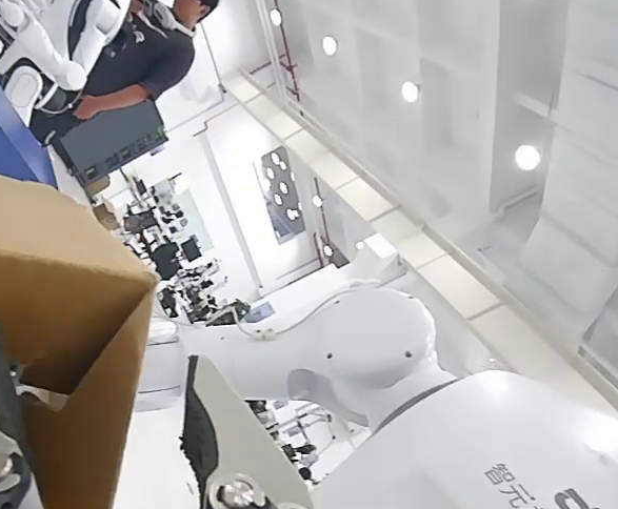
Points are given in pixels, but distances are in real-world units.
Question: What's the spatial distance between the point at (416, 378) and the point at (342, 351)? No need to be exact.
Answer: about 7 centimeters

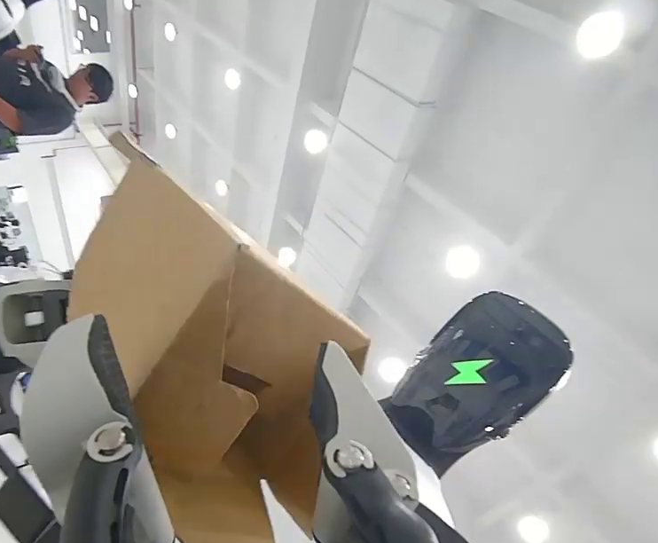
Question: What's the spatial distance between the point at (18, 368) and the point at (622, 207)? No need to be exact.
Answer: about 425 centimeters

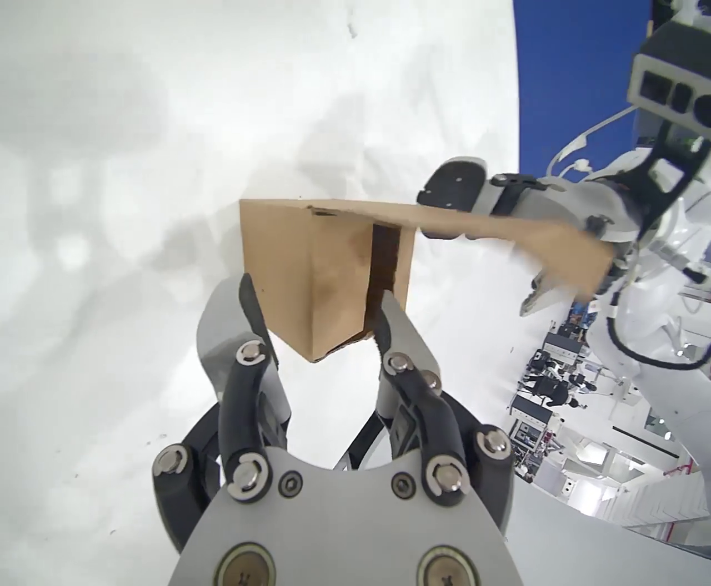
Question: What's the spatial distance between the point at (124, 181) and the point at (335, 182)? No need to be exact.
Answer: about 14 centimeters

